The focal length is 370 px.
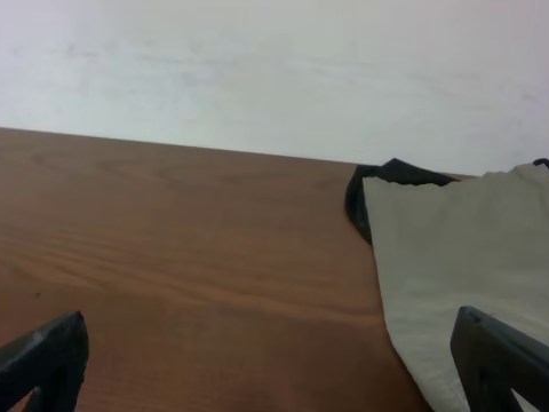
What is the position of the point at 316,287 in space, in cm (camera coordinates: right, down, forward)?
(3.9, 7.7, 35.3)

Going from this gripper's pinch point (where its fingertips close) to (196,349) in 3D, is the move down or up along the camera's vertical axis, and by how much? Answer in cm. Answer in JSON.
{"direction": "down", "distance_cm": 7.7}

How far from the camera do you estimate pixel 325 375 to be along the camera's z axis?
27.3 cm

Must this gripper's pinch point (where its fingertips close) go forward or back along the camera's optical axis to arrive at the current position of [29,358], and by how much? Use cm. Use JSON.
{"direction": "back", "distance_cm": 2.3}

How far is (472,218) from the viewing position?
451mm

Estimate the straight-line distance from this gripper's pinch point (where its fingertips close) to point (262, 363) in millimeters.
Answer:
203

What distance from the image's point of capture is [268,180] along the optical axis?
21.19 inches

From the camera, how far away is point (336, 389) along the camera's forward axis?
10.39 inches

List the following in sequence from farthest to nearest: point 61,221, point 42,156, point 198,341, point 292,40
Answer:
point 42,156 → point 292,40 → point 61,221 → point 198,341

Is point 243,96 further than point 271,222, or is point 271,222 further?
point 243,96

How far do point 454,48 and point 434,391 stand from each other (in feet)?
1.441

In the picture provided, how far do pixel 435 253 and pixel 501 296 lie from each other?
0.075 meters

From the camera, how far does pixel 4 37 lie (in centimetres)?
57.7

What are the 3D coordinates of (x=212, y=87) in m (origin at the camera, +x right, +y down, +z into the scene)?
(-0.096, -0.183, 0.570)

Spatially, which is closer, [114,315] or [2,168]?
[114,315]

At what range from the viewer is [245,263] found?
0.377 m

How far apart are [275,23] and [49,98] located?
1.320 feet

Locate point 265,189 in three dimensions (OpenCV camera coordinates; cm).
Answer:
(-1.2, -2.3, 51.4)

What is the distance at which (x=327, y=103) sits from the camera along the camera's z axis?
1.829 feet

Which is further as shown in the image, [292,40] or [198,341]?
[292,40]

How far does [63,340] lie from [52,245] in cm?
35.0

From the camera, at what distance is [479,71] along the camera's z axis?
50.7 centimetres

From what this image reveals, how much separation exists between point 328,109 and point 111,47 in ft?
1.139

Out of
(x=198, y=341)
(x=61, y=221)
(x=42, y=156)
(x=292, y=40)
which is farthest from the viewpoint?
(x=42, y=156)

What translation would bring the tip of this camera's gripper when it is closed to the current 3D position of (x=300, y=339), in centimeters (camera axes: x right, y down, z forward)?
(2.3, 7.3, 20.5)

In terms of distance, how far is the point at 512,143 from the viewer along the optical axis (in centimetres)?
54.5

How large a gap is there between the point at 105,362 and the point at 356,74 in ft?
1.535
